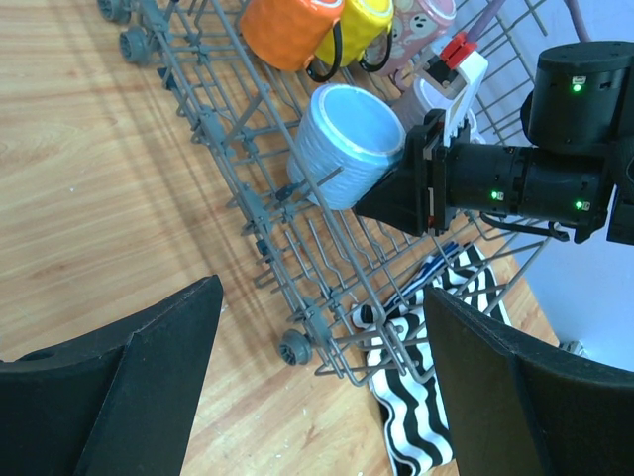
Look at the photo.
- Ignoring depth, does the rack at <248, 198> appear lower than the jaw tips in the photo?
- No
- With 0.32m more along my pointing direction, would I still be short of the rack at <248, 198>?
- No
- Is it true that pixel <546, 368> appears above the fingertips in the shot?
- No
